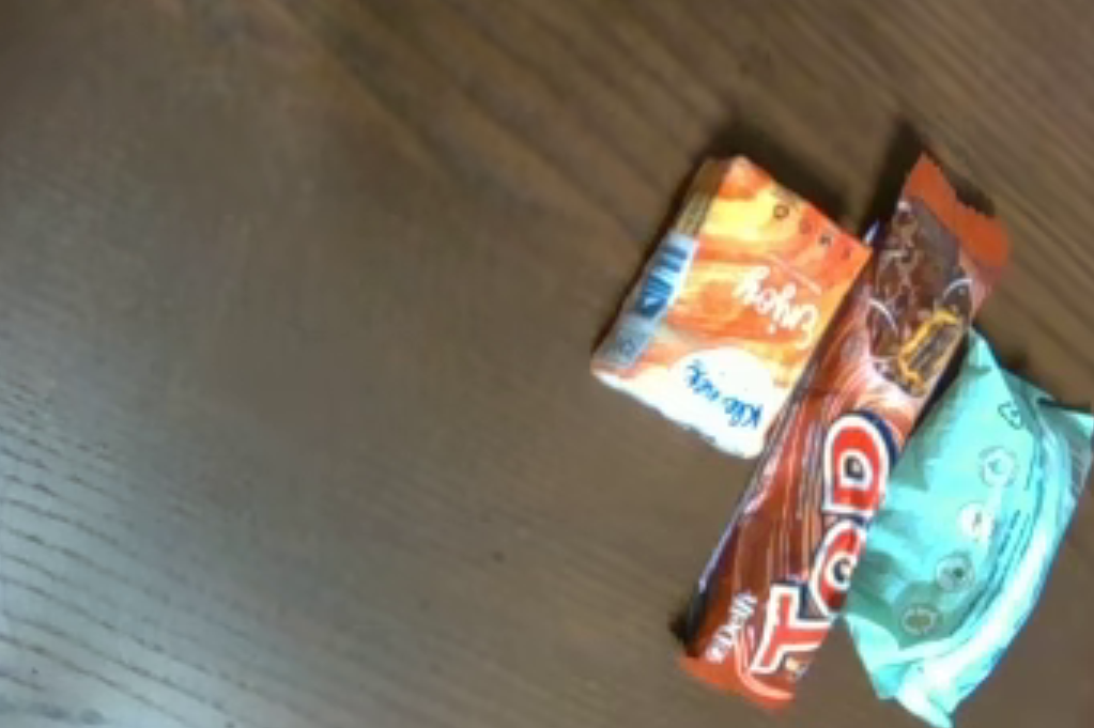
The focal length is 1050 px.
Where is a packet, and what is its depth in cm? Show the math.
Pixel: (774, 582)
Edges: (725, 686), (961, 205)
Apparent size = sqrt((961 - 725)^2 + (686 - 205)^2) = 536 px
Actual size ≈ 16.8 cm
Distance = focal length * actual size / apparent size = 1050 * 16.8 / 536 = 32.9 cm
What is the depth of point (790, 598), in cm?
33.2
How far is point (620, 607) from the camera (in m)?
0.341
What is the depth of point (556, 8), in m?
0.290
